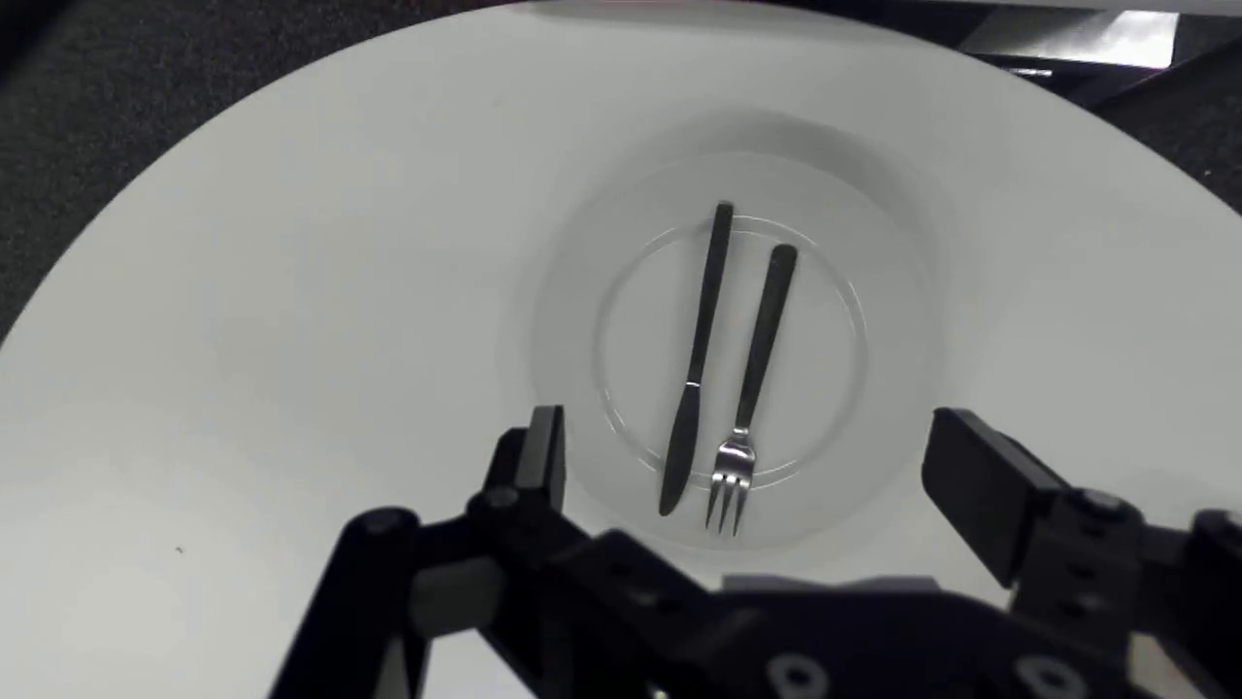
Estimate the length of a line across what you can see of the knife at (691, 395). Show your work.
Real size ≈ 20.6 cm
Endpoints: (668, 514), (730, 203)
Apparent size = √((730 - 668)² + (514 - 203)²) = 317 px
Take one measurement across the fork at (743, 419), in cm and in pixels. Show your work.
Real size ≈ 19.1 cm
Endpoints: (720, 532), (781, 245)
Apparent size = √((781 - 720)² + (532 - 245)²) = 293 px
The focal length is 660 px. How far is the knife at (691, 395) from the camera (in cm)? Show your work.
Depth = focal length × real size / apparent size = 660 × 20.6 / 317 = 42.9 cm
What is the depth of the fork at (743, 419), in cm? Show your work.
Depth = focal length × real size / apparent size = 660 × 19.1 / 293 = 43.0 cm
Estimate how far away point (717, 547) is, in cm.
44.1
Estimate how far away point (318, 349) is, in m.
0.495
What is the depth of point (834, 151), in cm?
41.9
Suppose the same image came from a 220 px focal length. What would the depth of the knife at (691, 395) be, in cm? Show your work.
Depth = focal length × real size / apparent size = 220 × 20.6 / 317 = 14.3 cm
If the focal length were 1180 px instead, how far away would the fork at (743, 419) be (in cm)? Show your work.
Depth = focal length × real size / apparent size = 1180 × 19.1 / 293 = 76.9 cm
